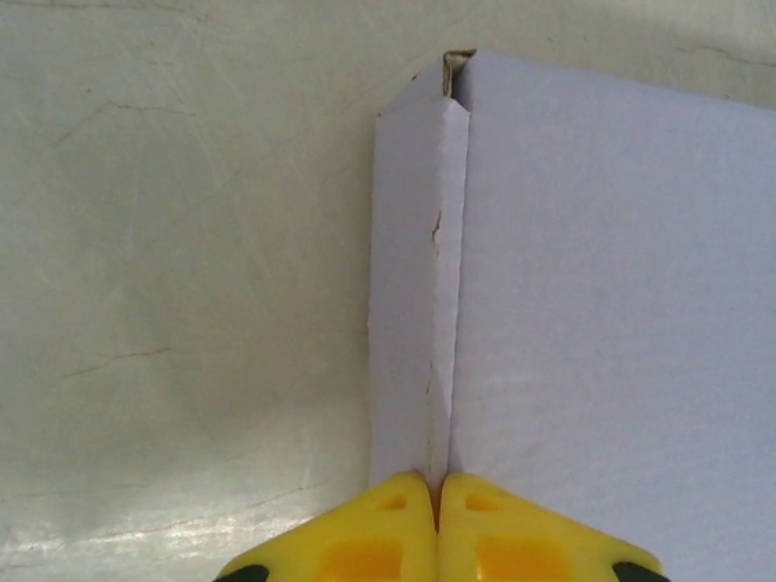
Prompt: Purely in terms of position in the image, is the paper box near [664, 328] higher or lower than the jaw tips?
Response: Higher.

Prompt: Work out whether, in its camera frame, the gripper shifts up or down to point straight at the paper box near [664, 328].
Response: Up.

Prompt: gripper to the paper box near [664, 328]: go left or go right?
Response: Right.

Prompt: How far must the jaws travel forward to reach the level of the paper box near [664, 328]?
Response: 0.028 metres.

